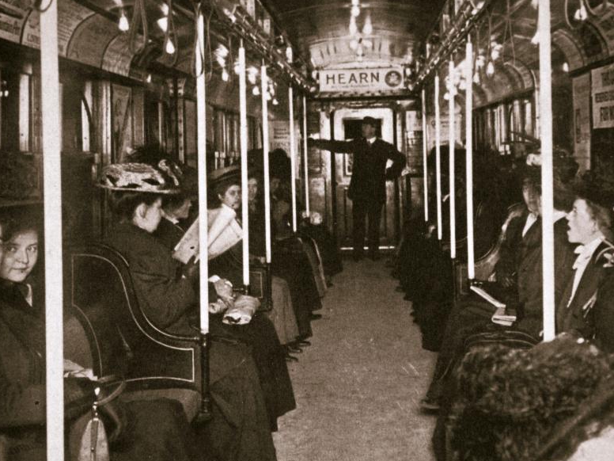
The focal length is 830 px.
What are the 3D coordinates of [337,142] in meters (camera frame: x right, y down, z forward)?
(0.42, -1.22, 11.48)

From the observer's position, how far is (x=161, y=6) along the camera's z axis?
6534 mm

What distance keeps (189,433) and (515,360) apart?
168 cm

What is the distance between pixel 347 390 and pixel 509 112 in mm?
5738

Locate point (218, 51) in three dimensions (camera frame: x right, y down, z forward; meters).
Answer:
(-0.96, -1.95, 8.98)

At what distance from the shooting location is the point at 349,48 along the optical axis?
1187 cm

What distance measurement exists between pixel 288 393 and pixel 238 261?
1.31 meters

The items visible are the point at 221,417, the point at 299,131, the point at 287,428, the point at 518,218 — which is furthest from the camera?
the point at 299,131

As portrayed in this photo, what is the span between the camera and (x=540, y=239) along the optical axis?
175 inches

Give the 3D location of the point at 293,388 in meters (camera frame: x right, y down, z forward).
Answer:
(-0.09, 1.03, 5.42)

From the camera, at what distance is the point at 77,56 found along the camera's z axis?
19.6 feet

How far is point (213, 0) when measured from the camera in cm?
439

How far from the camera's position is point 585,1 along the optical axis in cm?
251

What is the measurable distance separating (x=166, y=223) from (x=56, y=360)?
3070mm

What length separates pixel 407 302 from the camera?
8356 mm

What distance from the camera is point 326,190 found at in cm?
1271

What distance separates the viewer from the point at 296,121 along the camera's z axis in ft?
41.4

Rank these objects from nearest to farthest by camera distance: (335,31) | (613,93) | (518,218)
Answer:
(518,218)
(613,93)
(335,31)

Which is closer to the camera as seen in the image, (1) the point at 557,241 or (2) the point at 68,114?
(1) the point at 557,241

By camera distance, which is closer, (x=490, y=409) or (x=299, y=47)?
(x=490, y=409)

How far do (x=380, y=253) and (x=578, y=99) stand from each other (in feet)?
17.0

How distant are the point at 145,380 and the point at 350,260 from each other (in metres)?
8.21
